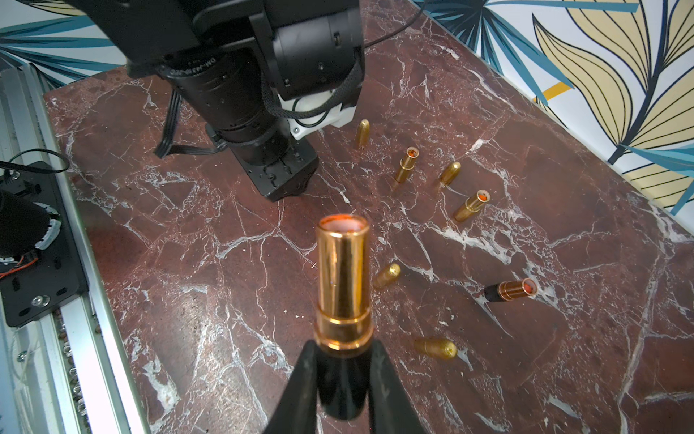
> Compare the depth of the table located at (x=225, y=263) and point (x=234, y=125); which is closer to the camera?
Point (x=234, y=125)
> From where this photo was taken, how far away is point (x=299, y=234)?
32.9 centimetres
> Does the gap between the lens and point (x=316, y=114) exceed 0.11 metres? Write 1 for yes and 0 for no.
1
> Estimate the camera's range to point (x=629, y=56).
36.1 centimetres
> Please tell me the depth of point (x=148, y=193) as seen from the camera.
33.9 centimetres
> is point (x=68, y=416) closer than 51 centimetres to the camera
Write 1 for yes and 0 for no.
1
